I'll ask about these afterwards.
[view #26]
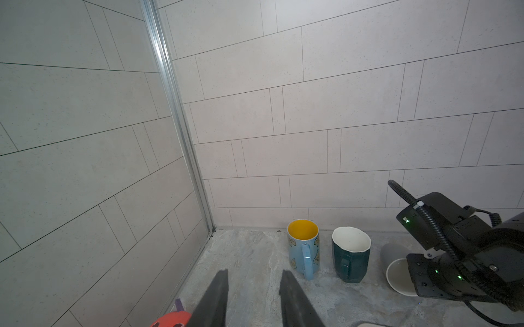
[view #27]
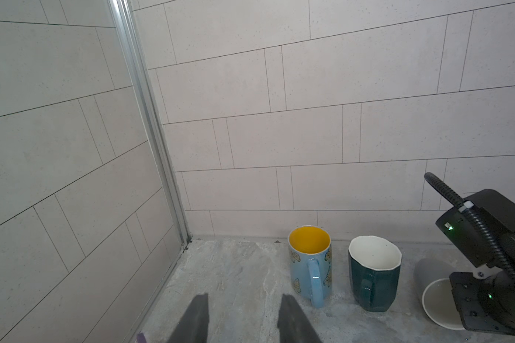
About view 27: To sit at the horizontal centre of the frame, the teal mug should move left.
